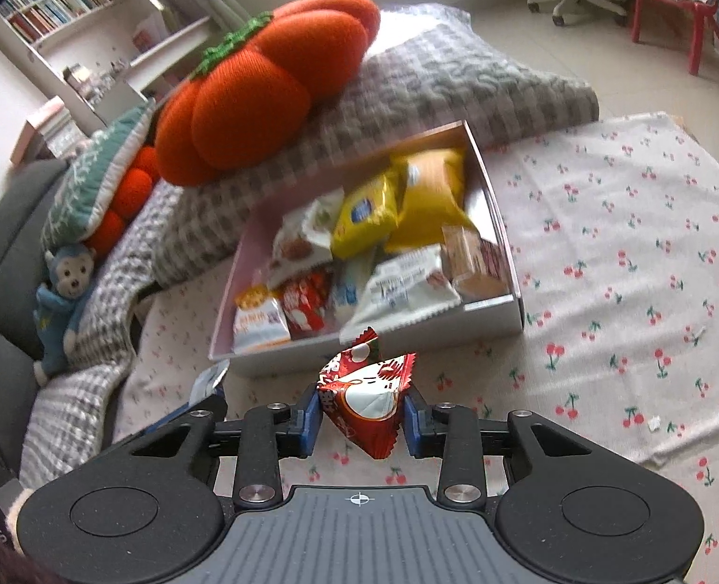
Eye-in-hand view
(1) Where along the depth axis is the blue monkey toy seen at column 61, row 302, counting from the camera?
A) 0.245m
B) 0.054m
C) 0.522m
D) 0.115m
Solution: C
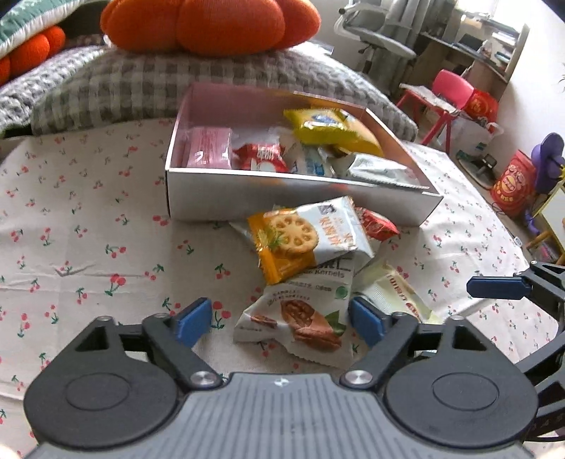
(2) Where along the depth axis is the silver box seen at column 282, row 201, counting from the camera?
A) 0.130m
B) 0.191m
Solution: B
